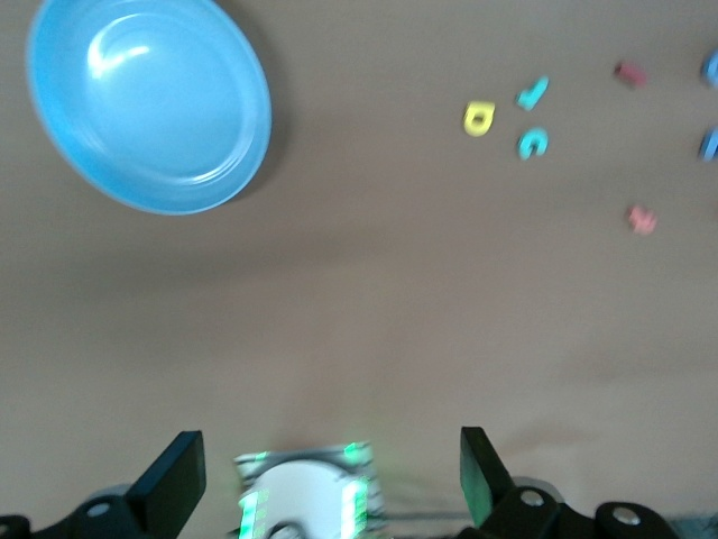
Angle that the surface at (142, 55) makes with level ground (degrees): 0
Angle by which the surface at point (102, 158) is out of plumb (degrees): 67
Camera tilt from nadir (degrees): 29
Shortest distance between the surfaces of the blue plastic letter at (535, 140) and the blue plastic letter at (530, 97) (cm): 2.0
